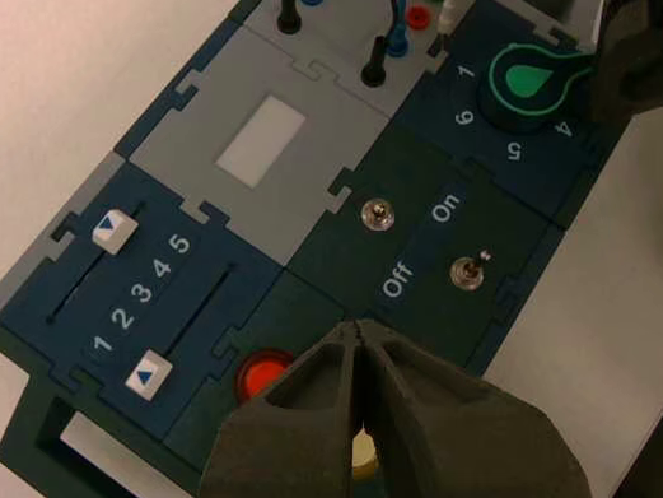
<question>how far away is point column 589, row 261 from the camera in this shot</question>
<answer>37.9 centimeters.</answer>
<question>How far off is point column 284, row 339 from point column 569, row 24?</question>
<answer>24.3 centimeters.</answer>
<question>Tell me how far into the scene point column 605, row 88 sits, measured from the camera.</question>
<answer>26.0 centimeters.</answer>
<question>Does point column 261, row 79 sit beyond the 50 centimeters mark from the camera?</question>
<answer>No.</answer>
